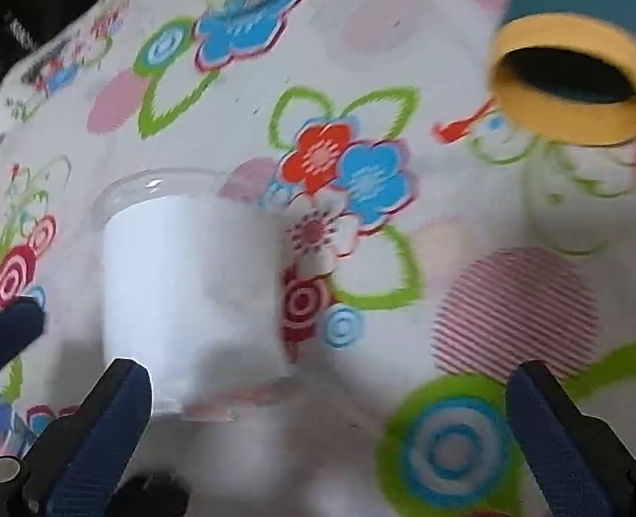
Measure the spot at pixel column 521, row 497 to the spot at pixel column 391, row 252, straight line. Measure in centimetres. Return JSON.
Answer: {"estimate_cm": 10.4}
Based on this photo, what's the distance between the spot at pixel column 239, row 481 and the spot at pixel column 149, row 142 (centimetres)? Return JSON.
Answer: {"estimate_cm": 19.9}
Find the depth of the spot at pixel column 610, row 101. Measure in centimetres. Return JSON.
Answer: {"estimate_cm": 17.4}
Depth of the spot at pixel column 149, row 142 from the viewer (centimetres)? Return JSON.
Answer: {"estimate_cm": 28.1}
